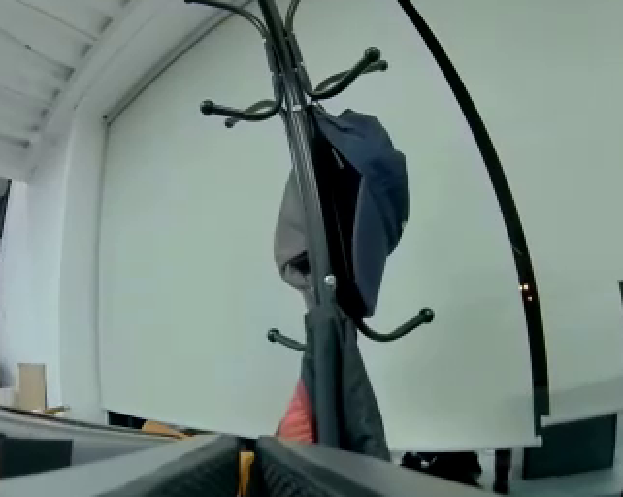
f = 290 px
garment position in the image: x=348, y=377
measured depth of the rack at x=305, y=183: 0.368 metres
